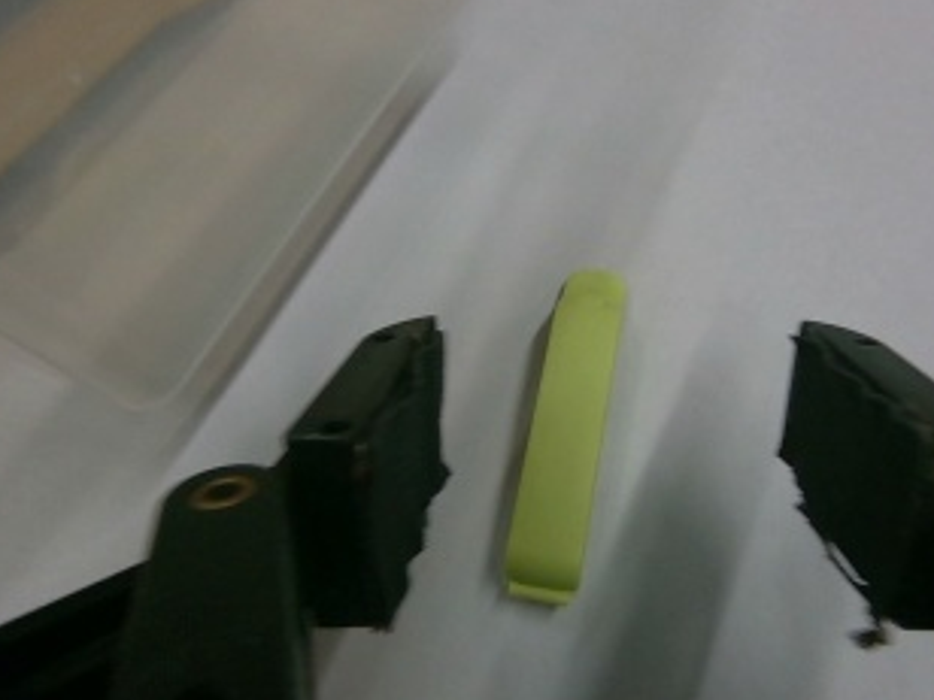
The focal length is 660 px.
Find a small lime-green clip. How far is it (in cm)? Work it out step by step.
Pixel: (565, 434)
Endpoints: (534, 602), (589, 271)
Apparent size = √((589 - 534)² + (602 - 271)²) = 336 px
Actual size ≈ 6.3 cm
Distance = focal length · actual size / apparent size = 660 · 6.3 / 336 = 12.4 cm
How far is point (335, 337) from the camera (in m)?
0.14
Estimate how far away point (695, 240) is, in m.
0.15
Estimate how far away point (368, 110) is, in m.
0.17
